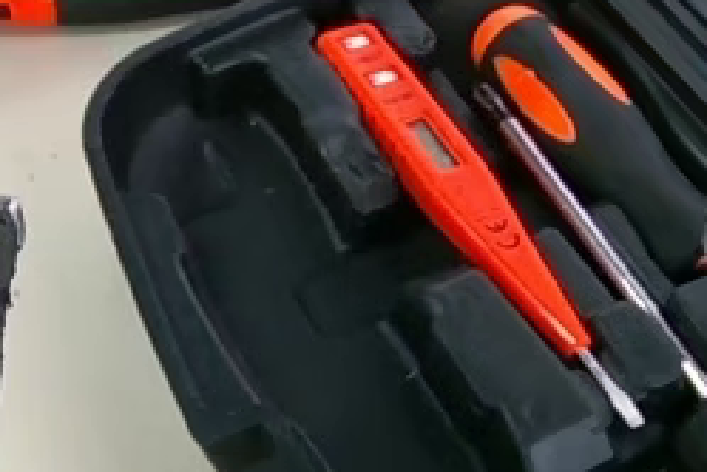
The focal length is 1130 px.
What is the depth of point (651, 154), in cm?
25.8
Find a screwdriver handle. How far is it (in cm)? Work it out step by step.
Pixel: (574, 106)
Endpoints: (560, 167), (635, 106)
Apparent size = √((635 - 560)² + (167 - 106)²) = 97 px
True size ≈ 2.3 cm
Distance from the camera = focal length × true size / apparent size = 1130 × 2.3 / 97 = 26.8 cm
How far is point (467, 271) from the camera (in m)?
0.241
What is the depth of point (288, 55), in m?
0.278
